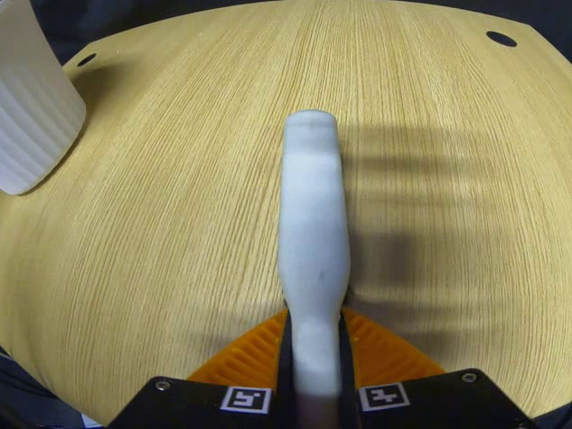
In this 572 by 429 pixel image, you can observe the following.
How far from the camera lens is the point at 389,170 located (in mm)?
180

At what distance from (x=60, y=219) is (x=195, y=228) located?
0.510 feet

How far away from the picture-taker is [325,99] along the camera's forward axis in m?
0.213

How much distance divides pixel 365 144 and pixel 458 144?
0.071 meters

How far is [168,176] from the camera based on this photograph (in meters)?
0.206

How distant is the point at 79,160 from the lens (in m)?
0.239

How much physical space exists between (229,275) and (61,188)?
0.214 metres

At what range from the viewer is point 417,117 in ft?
0.633

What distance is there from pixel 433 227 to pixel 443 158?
0.195 ft

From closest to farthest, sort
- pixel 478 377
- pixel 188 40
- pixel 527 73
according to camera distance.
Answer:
1. pixel 478 377
2. pixel 527 73
3. pixel 188 40

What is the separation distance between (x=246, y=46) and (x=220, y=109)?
11.7cm

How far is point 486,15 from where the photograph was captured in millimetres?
258

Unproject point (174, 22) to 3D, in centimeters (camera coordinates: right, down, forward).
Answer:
(-19.6, -35.6, 35.4)

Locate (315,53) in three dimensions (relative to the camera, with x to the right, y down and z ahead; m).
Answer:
(0.027, -0.178, 0.242)

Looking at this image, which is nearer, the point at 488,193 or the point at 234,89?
the point at 488,193

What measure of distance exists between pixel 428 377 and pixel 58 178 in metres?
0.348

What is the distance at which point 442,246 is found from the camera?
6.02 inches

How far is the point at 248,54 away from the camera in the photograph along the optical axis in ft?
0.847

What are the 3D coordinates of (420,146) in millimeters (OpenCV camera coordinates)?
(95, -53, 183)

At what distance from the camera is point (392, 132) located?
7.55 inches

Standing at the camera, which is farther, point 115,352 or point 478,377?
point 115,352

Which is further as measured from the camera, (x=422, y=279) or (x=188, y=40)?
(x=188, y=40)

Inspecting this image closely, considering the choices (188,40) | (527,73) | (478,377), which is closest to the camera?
(478,377)
